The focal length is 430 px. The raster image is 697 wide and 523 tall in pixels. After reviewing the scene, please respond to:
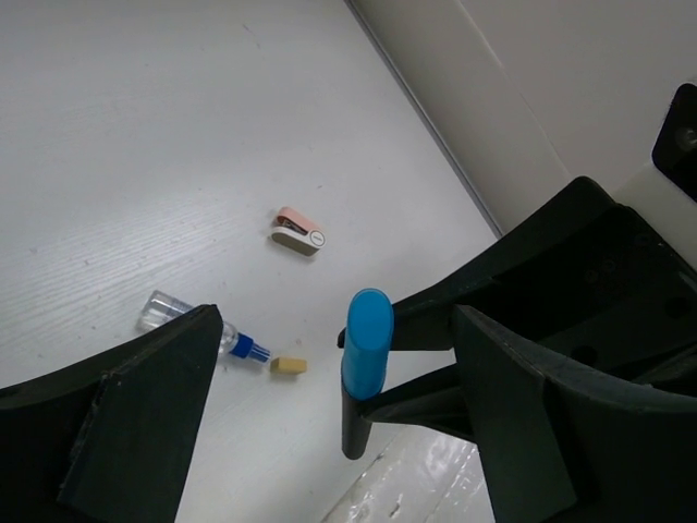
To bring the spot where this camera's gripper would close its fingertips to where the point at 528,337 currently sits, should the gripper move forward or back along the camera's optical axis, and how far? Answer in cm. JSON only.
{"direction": "forward", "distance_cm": 4.0}

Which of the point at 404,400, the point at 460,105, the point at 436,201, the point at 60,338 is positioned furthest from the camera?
the point at 460,105

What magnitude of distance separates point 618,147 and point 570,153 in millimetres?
71

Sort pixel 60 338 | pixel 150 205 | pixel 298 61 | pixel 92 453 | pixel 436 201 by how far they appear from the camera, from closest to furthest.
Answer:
pixel 92 453, pixel 60 338, pixel 150 205, pixel 298 61, pixel 436 201

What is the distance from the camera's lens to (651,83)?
1.958 feet

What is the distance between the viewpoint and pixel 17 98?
0.408 meters

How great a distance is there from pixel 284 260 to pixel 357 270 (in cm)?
10.7

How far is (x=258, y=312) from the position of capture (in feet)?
1.543

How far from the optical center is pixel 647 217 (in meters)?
0.165

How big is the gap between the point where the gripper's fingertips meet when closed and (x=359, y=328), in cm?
1.4

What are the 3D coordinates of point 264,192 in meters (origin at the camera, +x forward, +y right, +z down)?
(0.533, -0.109, -0.094)

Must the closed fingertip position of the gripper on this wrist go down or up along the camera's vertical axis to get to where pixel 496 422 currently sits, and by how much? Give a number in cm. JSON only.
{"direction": "down", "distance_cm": 2.2}

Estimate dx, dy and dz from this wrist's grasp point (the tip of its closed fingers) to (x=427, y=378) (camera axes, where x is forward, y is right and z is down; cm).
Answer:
(0.5, 3.3, 2.4)

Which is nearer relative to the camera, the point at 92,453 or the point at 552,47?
the point at 92,453

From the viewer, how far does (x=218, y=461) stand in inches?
15.52

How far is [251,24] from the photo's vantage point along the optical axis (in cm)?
62.8

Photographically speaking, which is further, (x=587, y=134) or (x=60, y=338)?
(x=587, y=134)

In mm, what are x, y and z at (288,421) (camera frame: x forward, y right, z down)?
(445, -66, 160)

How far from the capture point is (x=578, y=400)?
0.221ft

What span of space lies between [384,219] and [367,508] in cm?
38.0

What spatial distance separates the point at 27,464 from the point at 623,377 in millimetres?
166

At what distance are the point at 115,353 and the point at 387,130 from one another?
0.683 metres

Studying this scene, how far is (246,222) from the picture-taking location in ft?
1.650

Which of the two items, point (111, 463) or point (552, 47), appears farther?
point (552, 47)

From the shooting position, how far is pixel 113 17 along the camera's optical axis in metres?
0.500

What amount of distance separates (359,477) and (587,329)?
0.384 meters

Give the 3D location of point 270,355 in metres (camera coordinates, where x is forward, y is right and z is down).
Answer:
(0.460, -0.087, 0.095)
